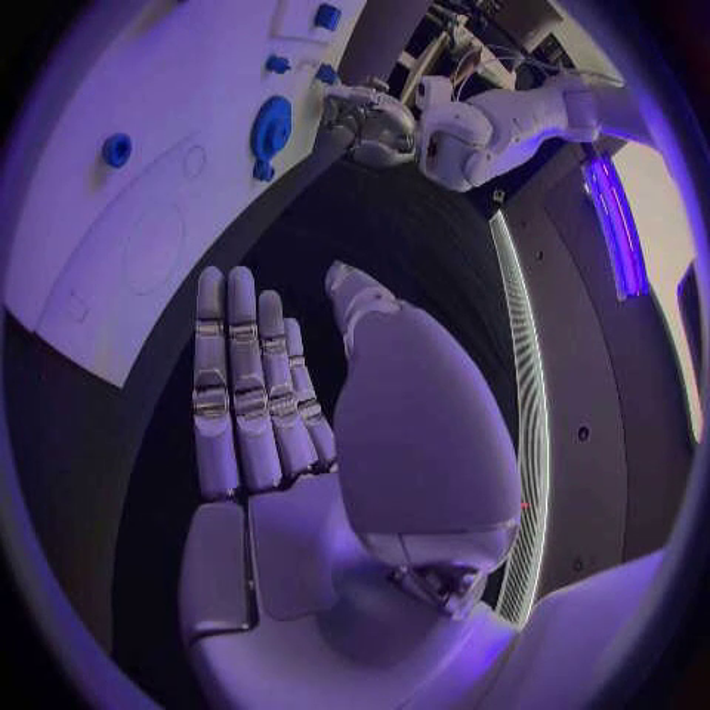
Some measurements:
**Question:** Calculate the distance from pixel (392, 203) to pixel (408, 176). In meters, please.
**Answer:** ~0.537m

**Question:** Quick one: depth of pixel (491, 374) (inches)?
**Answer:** About 42.9in from the camera.

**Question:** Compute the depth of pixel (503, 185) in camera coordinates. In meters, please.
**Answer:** 1.806m or so.

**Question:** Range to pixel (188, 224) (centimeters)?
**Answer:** About 13.1cm from the camera.

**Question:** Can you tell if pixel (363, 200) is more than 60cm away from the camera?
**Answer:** Yes

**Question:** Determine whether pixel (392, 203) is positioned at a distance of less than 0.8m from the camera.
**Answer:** No

